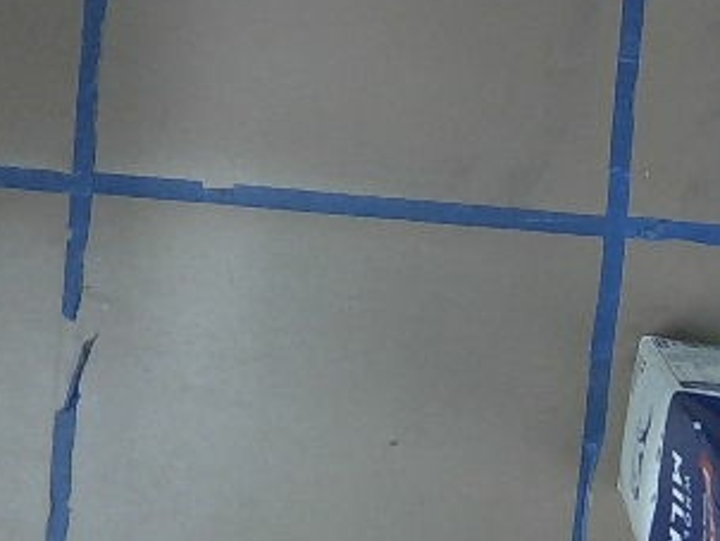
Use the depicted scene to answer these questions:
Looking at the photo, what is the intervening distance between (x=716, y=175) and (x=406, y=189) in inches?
5.67

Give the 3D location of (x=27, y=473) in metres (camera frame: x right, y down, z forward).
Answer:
(-0.152, 0.093, 0.551)

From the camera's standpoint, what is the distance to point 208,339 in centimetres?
53.2

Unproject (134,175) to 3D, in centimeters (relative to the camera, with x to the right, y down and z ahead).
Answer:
(-10.2, -4.4, 52.6)

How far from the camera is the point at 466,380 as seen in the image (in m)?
0.519

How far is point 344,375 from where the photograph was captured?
52.6 centimetres

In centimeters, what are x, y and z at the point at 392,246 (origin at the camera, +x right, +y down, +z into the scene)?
(1.5, -1.1, 51.5)

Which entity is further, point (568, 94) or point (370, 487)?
point (370, 487)

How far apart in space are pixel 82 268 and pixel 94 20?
0.373 ft

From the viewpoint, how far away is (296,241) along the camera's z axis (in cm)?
52.1

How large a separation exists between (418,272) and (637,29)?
151 mm

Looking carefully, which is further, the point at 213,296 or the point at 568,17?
the point at 213,296

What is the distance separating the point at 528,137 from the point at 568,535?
7.45 inches

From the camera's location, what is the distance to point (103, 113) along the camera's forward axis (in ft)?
1.719

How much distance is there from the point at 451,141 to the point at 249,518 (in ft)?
0.658

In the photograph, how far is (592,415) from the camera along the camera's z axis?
20.22 inches

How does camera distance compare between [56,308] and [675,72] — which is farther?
[56,308]

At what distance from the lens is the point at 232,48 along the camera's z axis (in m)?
0.512

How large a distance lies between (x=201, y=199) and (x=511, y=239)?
0.144m

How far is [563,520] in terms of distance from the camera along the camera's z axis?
1.712 ft

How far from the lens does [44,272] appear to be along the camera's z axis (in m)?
0.537
